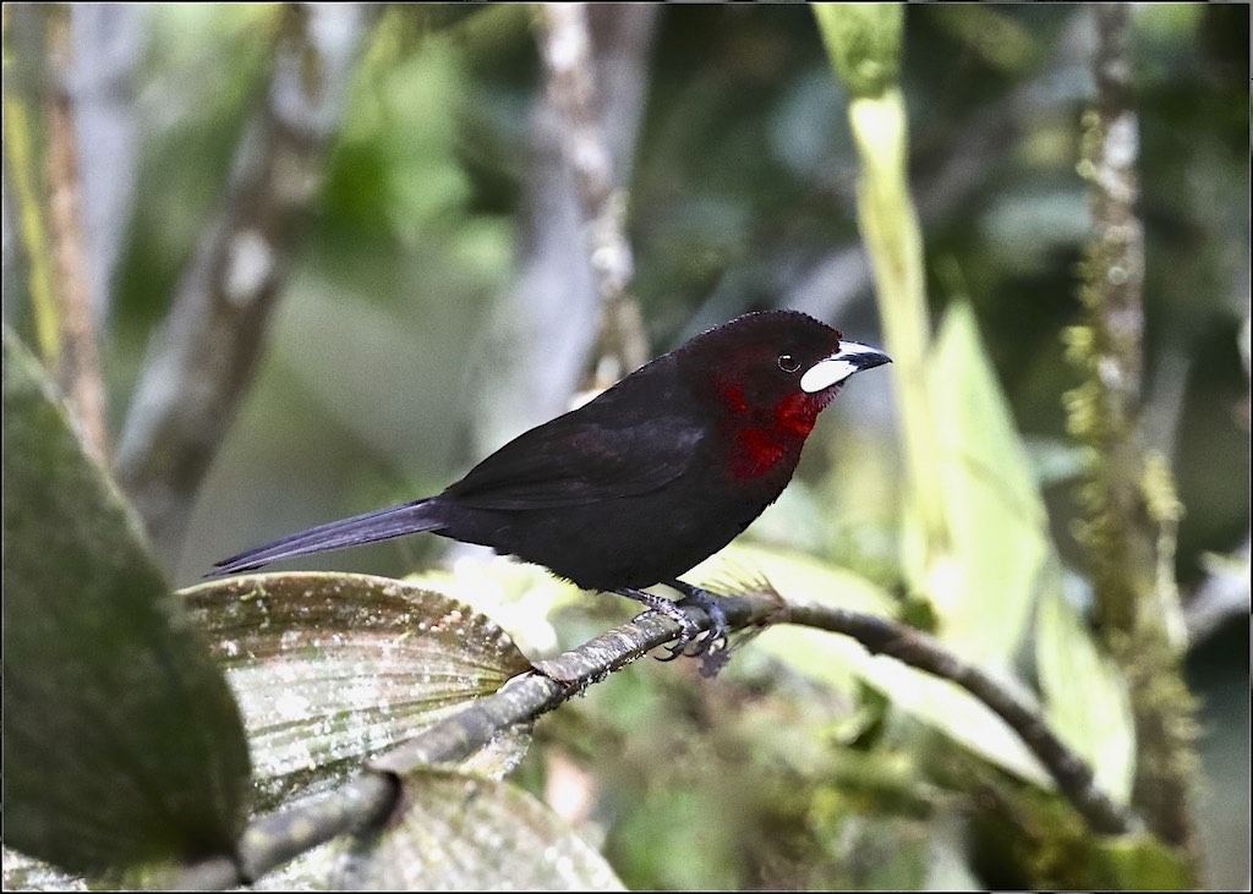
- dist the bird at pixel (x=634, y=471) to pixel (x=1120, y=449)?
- approximately 26.1cm
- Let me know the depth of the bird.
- approximately 51.0cm
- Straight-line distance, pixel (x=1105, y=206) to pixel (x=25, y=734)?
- approximately 46.4cm
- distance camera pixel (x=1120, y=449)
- approximately 70.8cm
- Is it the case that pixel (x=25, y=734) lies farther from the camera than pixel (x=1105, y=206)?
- no
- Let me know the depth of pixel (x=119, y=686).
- approximately 31.4cm
